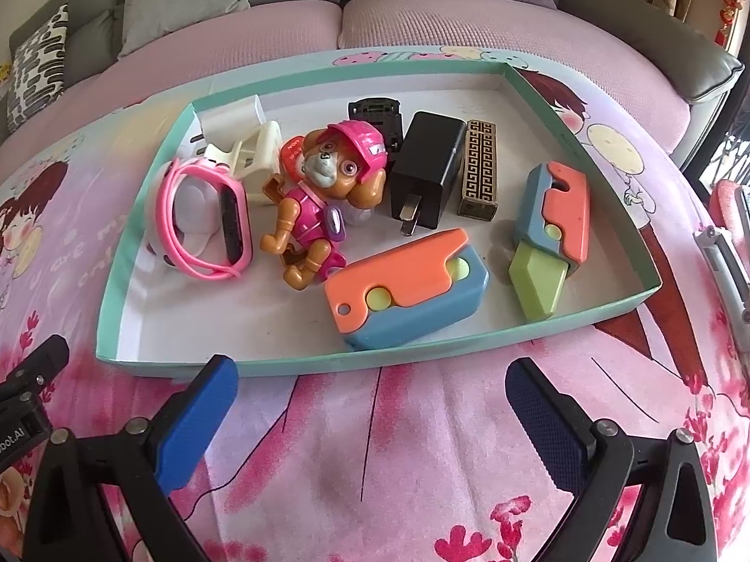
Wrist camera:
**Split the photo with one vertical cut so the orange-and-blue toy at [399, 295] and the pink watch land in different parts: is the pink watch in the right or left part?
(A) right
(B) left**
B

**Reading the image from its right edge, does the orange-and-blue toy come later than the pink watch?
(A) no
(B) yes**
A

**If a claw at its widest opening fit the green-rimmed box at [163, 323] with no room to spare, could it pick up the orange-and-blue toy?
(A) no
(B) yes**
B

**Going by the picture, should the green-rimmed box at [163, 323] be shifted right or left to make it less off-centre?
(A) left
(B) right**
B

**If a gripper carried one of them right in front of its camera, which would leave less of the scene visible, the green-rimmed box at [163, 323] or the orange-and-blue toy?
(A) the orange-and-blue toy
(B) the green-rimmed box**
B

